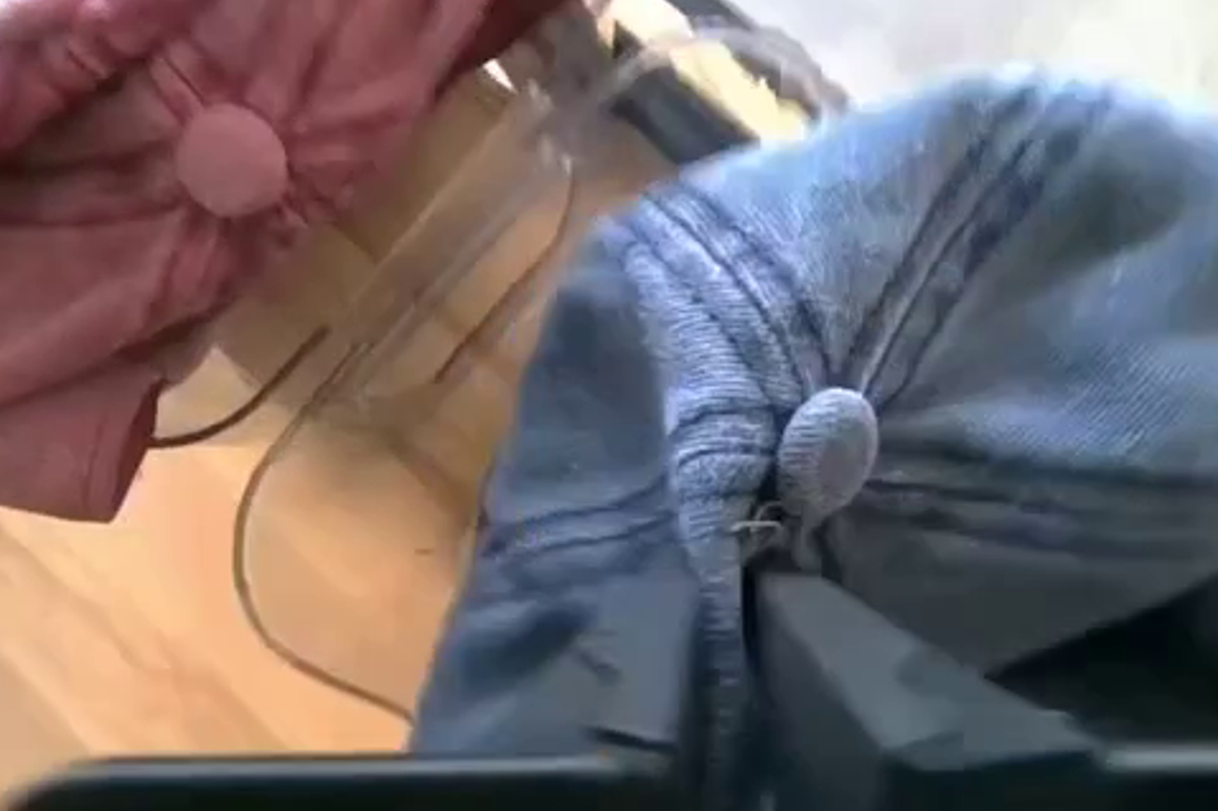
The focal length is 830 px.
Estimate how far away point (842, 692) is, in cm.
7.0
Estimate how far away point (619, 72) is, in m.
0.286
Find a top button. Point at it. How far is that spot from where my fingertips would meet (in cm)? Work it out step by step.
Where the fingertips would meet: pixel (732, 579), depth ≈ 10.9 cm
Top button: pixel (227, 153), depth ≈ 13.7 cm
Ahead = object depth − fingertip depth = 13.7 − 10.9 = 2.8 cm
Right of the fingertips ≈ -8.2 cm
Down from the fingertips ≈ -6.6 cm
Distance = √(ahead² + right² + down²) = √(2.8² + (-8.2)² + (-6.6)²) = 10.9 cm
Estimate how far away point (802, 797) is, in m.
0.082
